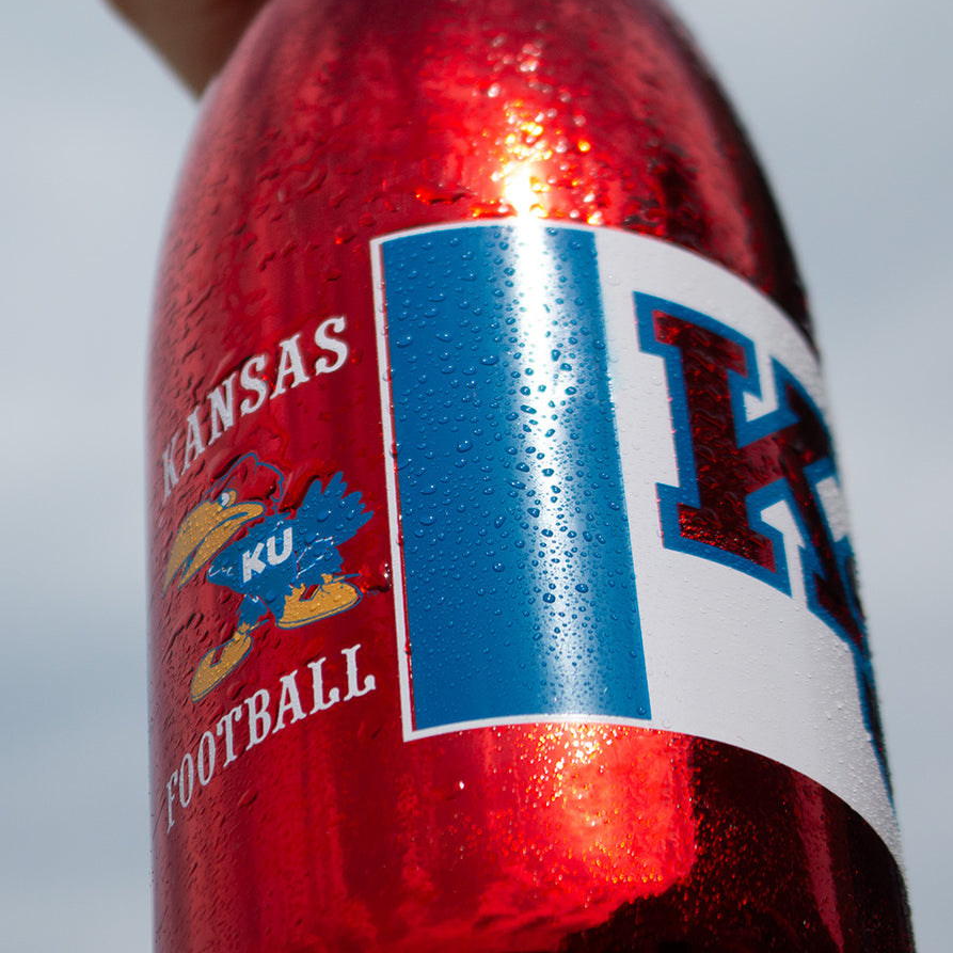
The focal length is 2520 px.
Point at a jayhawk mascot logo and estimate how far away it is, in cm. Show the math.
Location: (266, 556)
Endpoints: (191, 696), (337, 473)
Apparent span = √((337 − 191)² + (696 − 473)²) = 267 px
Physical span ≈ 2.7 cm
Distance = focal length × physical span ÷ apparent span = 2520 × 2.7 ÷ 267 = 25.5 cm
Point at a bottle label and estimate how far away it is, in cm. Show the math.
Location: (618, 499)
Endpoints: (416, 233), (893, 854)
Apparent span = √((893 − 416)² + (854 − 233)²) = 783 px
Physical span ≈ 7.8 cm
Distance = focal length × physical span ÷ apparent span = 2520 × 7.8 ÷ 783 = 25.1 cm
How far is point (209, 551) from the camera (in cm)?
26.0
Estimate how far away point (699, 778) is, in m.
0.235
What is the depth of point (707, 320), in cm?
26.6
